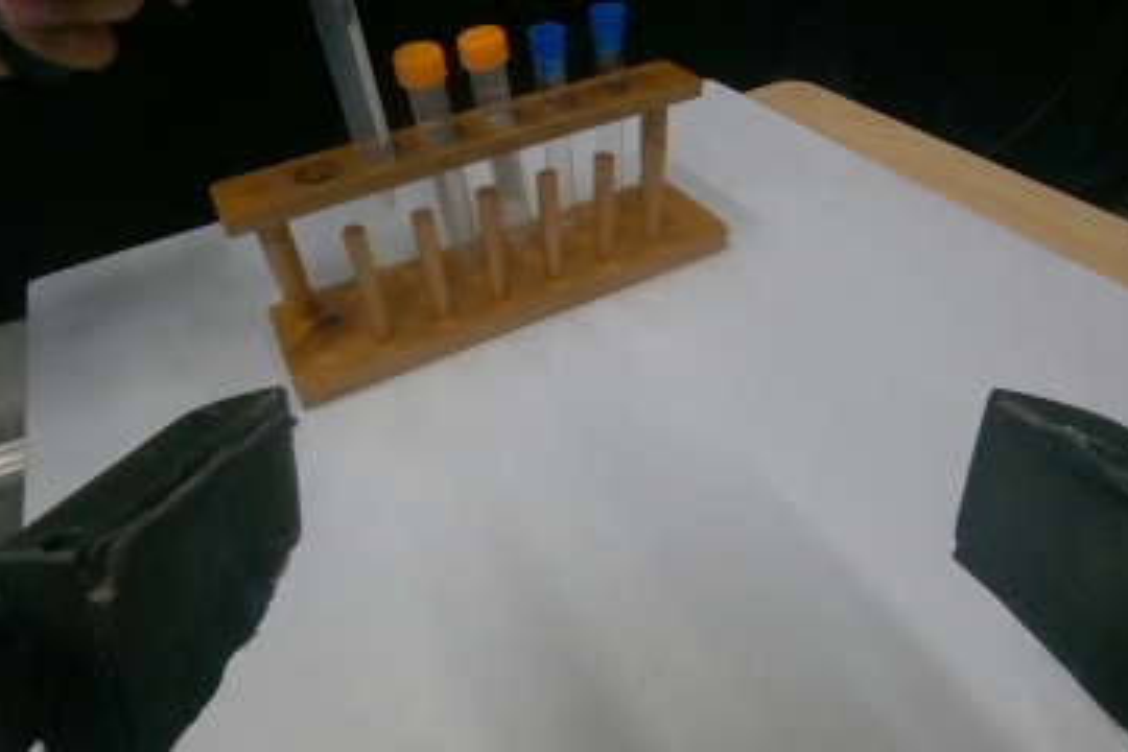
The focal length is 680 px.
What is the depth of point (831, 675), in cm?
21.4
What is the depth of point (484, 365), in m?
0.33
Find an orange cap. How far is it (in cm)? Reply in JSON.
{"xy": [418, 57], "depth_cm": 28.1}
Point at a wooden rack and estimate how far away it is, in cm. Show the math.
Location: (361, 330)
Opposite edges: (280, 289), (666, 161)
Size in the image = sqrt((666 - 280)^2 + (289 - 161)^2) = 407 px
True size: about 20.2 cm
Distance = focal length * true size / size in the image = 680 * 20.2 / 407 = 33.7 cm
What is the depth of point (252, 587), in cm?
7.6
